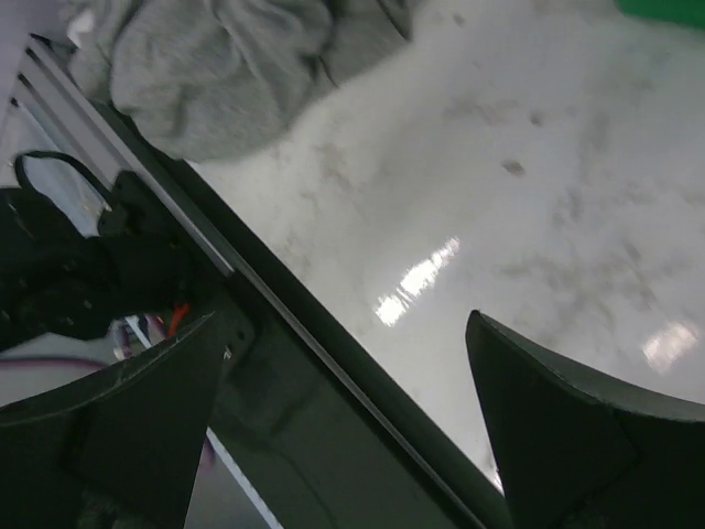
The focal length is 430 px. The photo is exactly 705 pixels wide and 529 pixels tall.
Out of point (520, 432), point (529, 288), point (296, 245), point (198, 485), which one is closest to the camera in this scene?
point (520, 432)

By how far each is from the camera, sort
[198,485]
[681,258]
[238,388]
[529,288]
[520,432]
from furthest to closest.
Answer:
[198,485], [238,388], [529,288], [681,258], [520,432]

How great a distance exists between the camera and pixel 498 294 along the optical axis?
0.23 metres

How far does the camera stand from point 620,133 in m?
0.20

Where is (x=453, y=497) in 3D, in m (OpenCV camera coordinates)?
(0.061, 0.138, 0.255)

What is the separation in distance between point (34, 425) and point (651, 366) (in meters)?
0.23

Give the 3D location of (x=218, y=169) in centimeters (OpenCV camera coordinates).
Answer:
(-10.0, -7.3, 32.6)

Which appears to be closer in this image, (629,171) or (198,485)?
(629,171)

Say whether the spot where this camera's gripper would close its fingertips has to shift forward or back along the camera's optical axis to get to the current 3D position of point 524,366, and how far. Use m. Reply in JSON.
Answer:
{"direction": "back", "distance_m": 0.048}

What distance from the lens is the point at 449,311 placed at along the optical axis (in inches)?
9.63

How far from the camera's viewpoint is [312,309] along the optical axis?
0.30 meters

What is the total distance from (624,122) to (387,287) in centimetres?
14.7

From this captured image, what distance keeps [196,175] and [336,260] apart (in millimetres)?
148

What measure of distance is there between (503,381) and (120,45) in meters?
0.32

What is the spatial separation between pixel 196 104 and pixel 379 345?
0.655 feet

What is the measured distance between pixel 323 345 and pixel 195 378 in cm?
17.8

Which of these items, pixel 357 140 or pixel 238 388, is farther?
pixel 238 388

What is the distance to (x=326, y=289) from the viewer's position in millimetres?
285

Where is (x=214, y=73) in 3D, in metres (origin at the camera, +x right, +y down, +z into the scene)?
(-0.088, -0.124, 0.275)

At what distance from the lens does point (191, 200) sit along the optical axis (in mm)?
351

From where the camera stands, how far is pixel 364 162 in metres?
0.27

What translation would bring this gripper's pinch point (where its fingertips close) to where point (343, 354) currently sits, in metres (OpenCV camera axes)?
(-0.003, 0.038, 0.137)

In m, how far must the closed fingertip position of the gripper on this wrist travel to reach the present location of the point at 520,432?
0.07

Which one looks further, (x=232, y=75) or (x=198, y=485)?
(x=198, y=485)

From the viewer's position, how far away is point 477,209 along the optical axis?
0.23 m

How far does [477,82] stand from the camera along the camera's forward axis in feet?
0.75

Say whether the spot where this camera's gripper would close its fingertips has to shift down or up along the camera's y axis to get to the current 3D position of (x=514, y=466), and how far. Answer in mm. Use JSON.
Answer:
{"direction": "down", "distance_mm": 30}
